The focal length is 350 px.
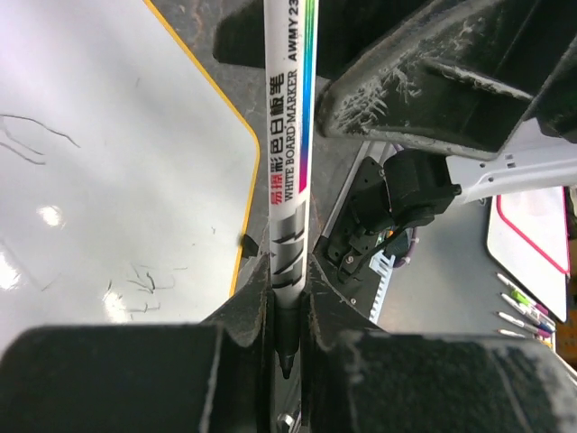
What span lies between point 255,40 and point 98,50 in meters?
0.168

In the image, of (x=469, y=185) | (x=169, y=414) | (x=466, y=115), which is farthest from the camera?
(x=469, y=185)

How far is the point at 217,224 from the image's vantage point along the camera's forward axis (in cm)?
34.4

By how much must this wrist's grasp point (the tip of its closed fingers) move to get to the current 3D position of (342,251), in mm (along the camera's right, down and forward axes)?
(67, 26, 326)

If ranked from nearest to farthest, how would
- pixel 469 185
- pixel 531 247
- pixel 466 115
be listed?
pixel 466 115
pixel 469 185
pixel 531 247

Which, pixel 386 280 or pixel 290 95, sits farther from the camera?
pixel 386 280

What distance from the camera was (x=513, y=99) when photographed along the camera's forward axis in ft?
0.392

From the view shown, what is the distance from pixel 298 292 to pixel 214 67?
1.428 feet

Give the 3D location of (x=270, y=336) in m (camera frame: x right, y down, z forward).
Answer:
(-0.007, 0.037, 0.109)

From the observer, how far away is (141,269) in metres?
0.255

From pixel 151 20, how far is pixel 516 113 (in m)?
0.280

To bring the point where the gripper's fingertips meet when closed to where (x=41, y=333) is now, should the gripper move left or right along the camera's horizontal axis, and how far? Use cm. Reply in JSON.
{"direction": "left", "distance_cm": 2.2}

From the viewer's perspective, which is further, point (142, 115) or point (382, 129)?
point (142, 115)

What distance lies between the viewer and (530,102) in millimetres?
118

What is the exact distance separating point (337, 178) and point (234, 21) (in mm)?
418

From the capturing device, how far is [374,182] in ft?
1.815

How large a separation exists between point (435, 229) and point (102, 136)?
549 millimetres

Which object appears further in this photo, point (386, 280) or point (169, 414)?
point (386, 280)

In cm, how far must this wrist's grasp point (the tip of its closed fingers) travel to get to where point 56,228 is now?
14.5

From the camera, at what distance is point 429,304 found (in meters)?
0.556

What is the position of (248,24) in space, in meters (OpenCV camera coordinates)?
(-0.016, -0.067, 0.122)

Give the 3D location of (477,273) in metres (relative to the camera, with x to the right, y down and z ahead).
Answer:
(0.341, 0.105, 0.654)

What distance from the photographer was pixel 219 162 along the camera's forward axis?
1.162ft

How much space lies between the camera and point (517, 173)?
384 mm

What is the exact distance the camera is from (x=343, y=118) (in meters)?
0.090

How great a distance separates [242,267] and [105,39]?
0.233 meters

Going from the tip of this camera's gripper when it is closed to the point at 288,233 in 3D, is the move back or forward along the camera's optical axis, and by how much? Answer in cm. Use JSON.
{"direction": "back", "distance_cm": 5.9}
